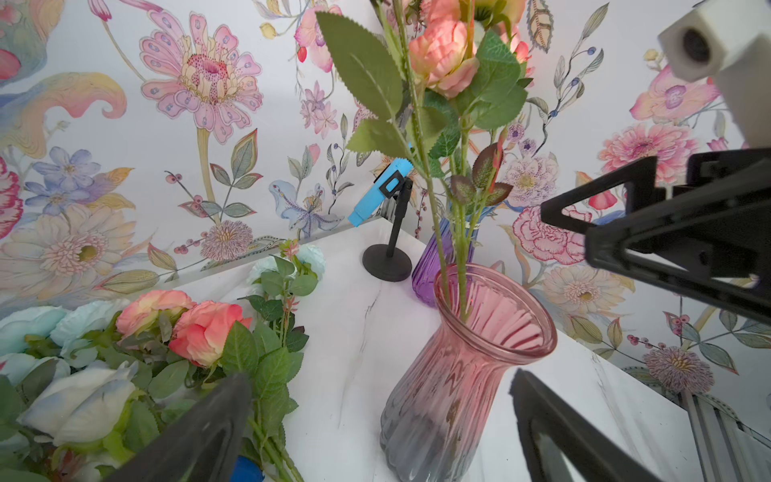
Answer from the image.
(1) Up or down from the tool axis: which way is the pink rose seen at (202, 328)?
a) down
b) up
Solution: a) down
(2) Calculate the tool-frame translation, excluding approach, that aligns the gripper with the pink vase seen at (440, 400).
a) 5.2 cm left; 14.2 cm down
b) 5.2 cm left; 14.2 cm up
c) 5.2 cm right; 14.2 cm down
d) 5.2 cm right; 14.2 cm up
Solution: c) 5.2 cm right; 14.2 cm down
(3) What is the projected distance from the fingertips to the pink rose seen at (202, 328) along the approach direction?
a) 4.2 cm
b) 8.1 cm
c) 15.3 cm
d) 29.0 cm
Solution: c) 15.3 cm
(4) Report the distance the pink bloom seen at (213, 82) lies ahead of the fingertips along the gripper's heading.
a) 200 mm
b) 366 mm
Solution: b) 366 mm
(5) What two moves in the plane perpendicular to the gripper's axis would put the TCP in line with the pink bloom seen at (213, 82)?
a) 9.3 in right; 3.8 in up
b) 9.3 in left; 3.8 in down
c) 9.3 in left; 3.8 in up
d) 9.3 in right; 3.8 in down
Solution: c) 9.3 in left; 3.8 in up
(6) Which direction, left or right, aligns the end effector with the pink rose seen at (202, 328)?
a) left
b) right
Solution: a) left
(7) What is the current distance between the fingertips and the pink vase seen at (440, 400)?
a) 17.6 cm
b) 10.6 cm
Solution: a) 17.6 cm
